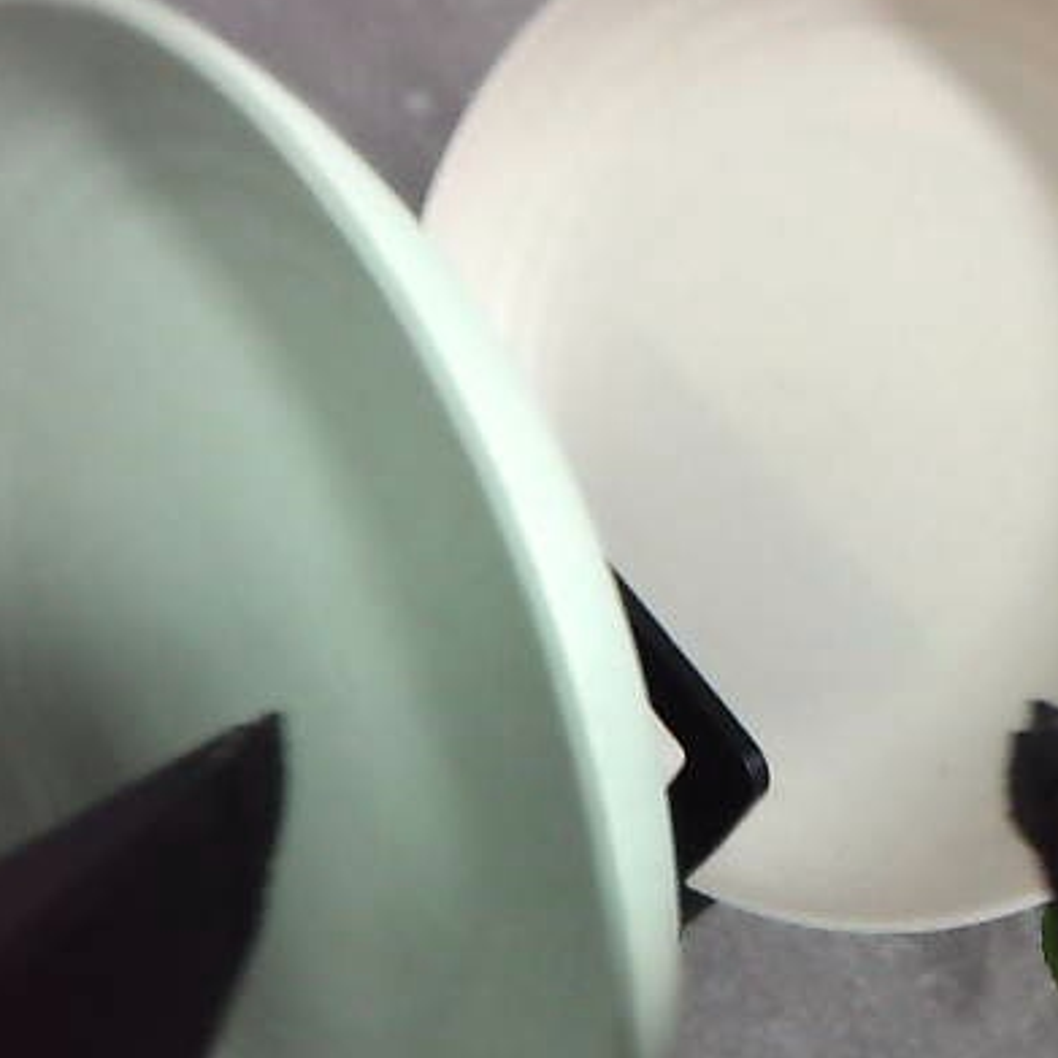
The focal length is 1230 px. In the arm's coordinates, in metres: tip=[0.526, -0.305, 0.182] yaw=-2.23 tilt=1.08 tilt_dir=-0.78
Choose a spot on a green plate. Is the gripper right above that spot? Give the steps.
Green plate: at (123, 529)
Where the gripper would land: (652, 747)
Offset right in the picture ≈ -0.075 m
Offset up in the picture ≈ 0.059 m
Picture right, in the arm's axes = (cos(yaw), sin(yaw)) = (cos(-2.23), sin(-2.23)) = (-0.612, -0.790)
Picture up, in the arm's axes = (-sin(yaw), cos(yaw)) = (0.790, -0.612)
Move = offset right · picture right + offset up · picture up = -0.075 · (-0.612, -0.790) + 0.059 · (0.790, -0.612) = (0.093, 0.023) m
New position = tip + move = (0.526, -0.305) + (0.093, 0.023) = (0.619, -0.282) m
Length of the move = √(0.093² + 0.023²) = 0.096 m
Lined up (within 0.02 m)? 0.096 ≥ 0.02, so no
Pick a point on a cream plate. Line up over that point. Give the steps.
Cream plate: at (932, 391)
Where the gripper would land: (652, 747)
Offset right in the picture ≈ 0.064 m
Offset up in the picture ≈ 0.108 m
Picture right, in the arm's axes = (cos(yaw), sin(yaw)) = (cos(-2.23), sin(-2.23)) = (-0.612, -0.790)
Picture up, in the arm's axes = (-sin(yaw), cos(yaw)) = (0.790, -0.612)
Move = offset right · picture right + offset up · picture up = 0.064 · (-0.612, -0.790) + 0.108 · (0.790, -0.612) = (0.046, -0.117) m
New position = tip + move = (0.526, -0.305) + (0.046, -0.117) = (0.572, -0.422) m
Length of the move = √(0.046² + (-0.117)²) = 0.126 m
Lined up before the move (within 0.02 m)? 0.126 ≥ 0.02, so no
